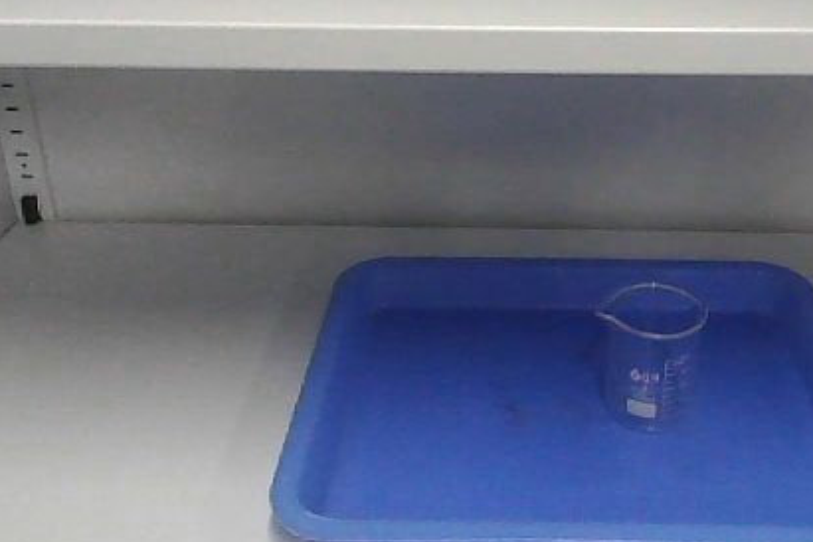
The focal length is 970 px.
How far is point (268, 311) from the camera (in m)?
0.698
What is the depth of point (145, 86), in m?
0.779
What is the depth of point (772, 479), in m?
0.546
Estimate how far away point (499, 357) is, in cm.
64.7
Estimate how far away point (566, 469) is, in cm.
55.0
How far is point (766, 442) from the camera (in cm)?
57.4
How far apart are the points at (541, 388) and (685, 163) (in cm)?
26.6
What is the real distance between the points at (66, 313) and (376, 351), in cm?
23.4
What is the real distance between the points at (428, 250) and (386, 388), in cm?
18.6
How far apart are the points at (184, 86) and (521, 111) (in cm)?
26.9
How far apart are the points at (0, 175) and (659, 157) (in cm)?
53.3
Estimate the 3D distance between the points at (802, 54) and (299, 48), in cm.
19.5
